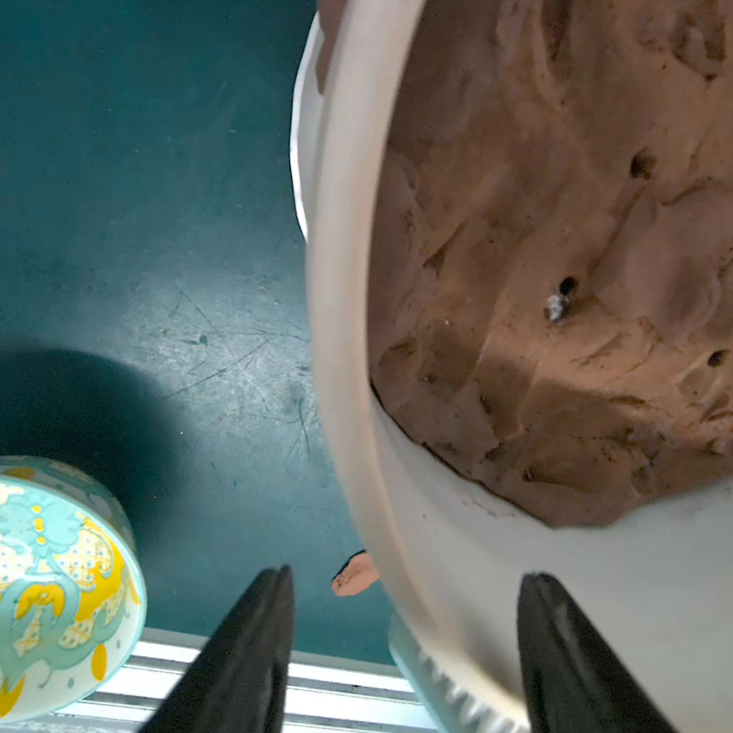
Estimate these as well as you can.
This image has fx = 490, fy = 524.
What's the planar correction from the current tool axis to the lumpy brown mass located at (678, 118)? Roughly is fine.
7 cm right; 8 cm up
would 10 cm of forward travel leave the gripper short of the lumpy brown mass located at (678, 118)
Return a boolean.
false
